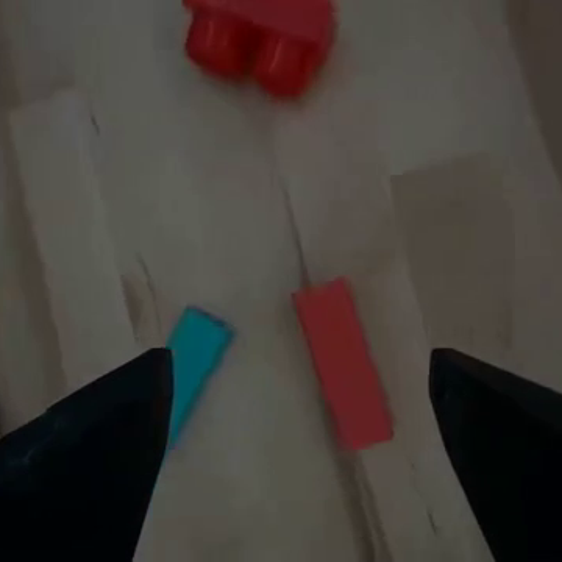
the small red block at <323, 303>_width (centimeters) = 2.4
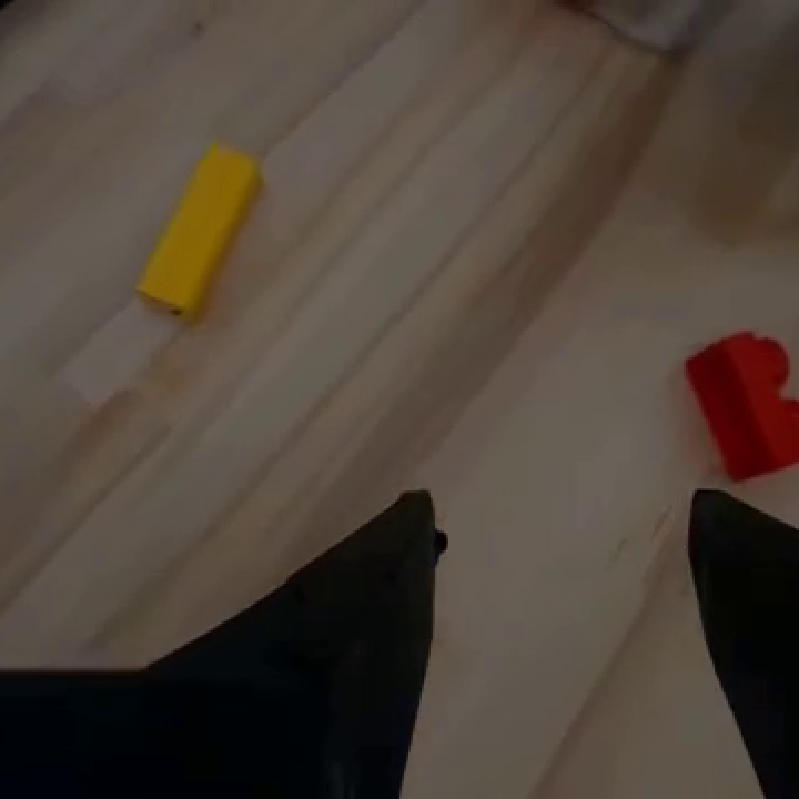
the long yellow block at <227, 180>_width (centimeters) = 2.5
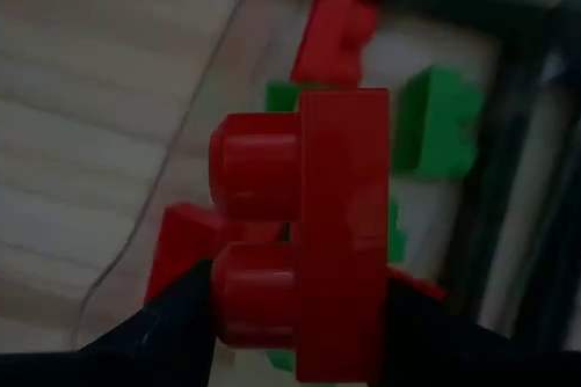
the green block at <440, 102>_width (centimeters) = 4.5
